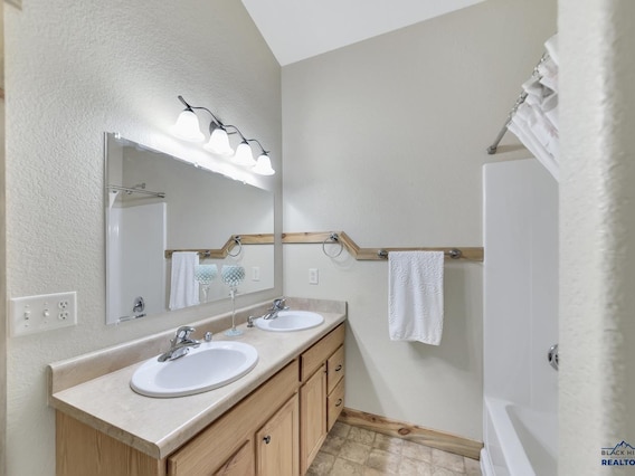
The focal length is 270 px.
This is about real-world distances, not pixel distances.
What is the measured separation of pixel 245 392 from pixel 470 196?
162cm

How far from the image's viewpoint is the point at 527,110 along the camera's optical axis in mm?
1102

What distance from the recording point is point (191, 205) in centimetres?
141

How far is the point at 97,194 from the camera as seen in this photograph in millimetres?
996

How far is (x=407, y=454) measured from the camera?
166 cm

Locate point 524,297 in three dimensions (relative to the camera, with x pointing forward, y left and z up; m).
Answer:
(1.56, -1.17, -0.34)

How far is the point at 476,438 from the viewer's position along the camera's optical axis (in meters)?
1.66

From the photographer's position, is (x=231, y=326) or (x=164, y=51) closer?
(x=164, y=51)

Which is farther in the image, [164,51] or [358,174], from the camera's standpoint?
[358,174]

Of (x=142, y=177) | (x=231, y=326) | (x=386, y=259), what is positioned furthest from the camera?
(x=386, y=259)

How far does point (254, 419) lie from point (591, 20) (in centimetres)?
127

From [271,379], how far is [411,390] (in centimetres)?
114

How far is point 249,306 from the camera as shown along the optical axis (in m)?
1.76

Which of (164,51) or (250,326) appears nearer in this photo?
(164,51)

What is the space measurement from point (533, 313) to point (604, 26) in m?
1.67

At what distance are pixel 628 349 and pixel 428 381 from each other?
171 centimetres

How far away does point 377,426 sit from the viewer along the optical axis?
1.84 m

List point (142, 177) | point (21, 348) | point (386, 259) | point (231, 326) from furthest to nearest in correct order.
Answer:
point (386, 259) → point (231, 326) → point (142, 177) → point (21, 348)

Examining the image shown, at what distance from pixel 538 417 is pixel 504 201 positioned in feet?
3.95

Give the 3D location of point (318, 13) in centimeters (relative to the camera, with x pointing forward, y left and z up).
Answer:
(180, 0, 151)

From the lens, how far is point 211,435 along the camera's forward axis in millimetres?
809

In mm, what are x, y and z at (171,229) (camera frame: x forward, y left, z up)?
(1303, 730, 42)

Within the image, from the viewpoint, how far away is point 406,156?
1.83m
